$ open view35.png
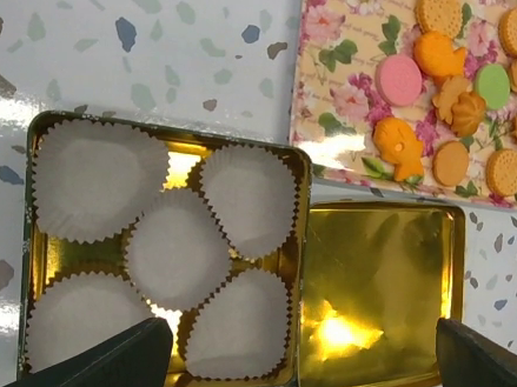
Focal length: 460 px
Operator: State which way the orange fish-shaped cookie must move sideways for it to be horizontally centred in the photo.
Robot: Left
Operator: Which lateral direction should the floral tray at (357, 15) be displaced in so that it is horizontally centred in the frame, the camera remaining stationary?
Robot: Left
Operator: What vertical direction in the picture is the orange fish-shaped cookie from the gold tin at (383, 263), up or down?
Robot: Up
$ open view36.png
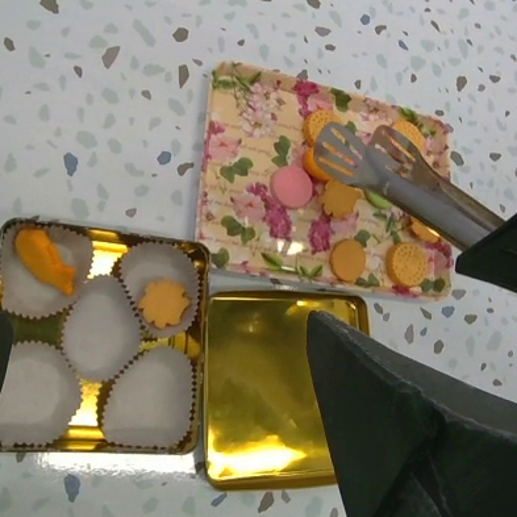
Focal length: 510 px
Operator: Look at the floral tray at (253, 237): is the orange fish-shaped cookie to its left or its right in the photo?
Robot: Left
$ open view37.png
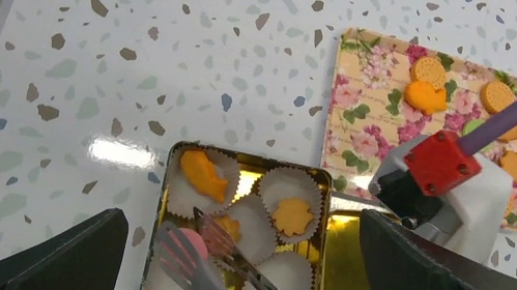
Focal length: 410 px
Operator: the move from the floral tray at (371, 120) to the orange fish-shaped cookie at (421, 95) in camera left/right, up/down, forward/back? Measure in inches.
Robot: Right: 2.5 in, up: 1.3 in, forward: 0.2 in
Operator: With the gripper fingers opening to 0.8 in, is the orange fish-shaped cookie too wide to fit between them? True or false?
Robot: True
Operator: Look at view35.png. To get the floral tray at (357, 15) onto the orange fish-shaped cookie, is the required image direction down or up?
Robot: Down
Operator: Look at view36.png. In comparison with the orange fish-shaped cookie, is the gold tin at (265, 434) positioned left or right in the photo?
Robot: Right
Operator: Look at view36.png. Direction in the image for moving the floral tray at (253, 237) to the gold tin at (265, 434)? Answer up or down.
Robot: Down
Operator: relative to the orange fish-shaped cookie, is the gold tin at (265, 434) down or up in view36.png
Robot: Down
